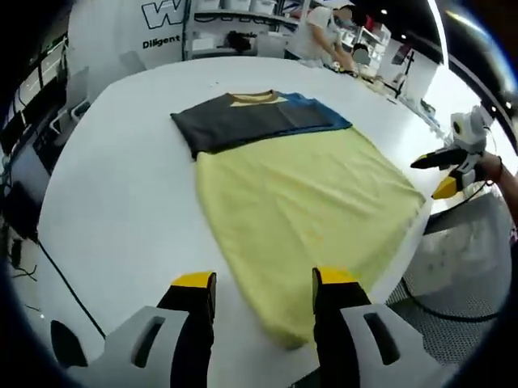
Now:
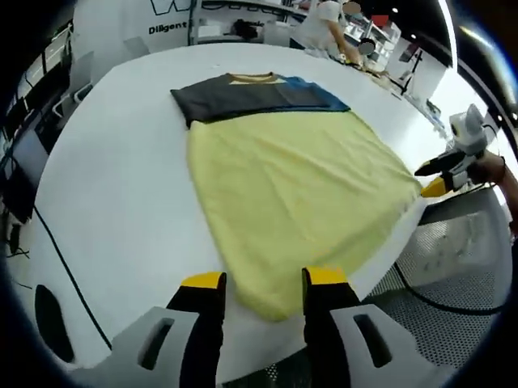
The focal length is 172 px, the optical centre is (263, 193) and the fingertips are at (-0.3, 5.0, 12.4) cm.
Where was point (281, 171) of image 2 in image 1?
[295, 204]
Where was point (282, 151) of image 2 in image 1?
[291, 181]
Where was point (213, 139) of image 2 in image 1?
[221, 171]
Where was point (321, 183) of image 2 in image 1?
[331, 212]
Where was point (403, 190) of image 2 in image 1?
[407, 206]
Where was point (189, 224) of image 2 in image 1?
[201, 255]
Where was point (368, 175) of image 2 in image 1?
[374, 196]
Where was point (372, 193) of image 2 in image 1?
[379, 215]
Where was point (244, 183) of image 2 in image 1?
[256, 218]
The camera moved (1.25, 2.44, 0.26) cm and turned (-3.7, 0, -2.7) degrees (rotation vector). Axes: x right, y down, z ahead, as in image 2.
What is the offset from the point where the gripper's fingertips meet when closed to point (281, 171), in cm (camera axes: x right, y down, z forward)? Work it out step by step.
Same point in image 1: (295, 204)
Lens distortion: small
With the camera's turn undone = (295, 204) rotated by (3.7, 0, 2.7) degrees = (295, 194)
Parallax in y = 194 - 171 = 23 px
Pixels from centre = 194 - 193 = 1 px
Depth = (focal length * move down - pixels from centre * move ahead) / parallax = (172 * 2.44 - 1 * 0.26) / 23 = (419.68 - 0.26) / 23 = 419.42 / 23 = 18.2 cm
Right of the camera = (x - centre x) * depth / focal length = (281 - 263) * 18.2 / 172 = 1.9 cm
Down from the camera = (y - centre y) * depth / focal length = (171 - 193) * 18.2 / 172 = -2.3 cm
From the fingertips = (right, down, depth) - fingertips = (1.9, -2.3, 18.2) - (-0.3, 5.0, 12.4) = (2.2, -7.3, 5.8) cm
Would the fingertips close on that exact spot? no
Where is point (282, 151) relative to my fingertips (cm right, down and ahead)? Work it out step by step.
Same point in image 1: (291, 181)
Lens distortion: small
With the camera's turn undone = (291, 181) rotated by (3.7, 0, 2.7) degrees = (292, 171)
Parallax in y = 171 - 151 = 20 px
Pixels from centre = 171 - 193 = -22 px
Depth = (focal length * move down - pixels from centre * move ahead) / parallax = (172 * 2.44 - (-22) * 0.26) / 20 = (419.68 - (-5.72)) / 20 = 425.4 / 20 = 21.3 cm
Right of the camera: about 2.4 cm
Down from the camera: about -5.4 cm
From the fingertips = (right, down, depth) - fingertips = (2.4, -5.4, 21.3) - (-0.3, 5.0, 12.4) = (2.7, -10.4, 8.9) cm
Would the fingertips close on that exact spot? no
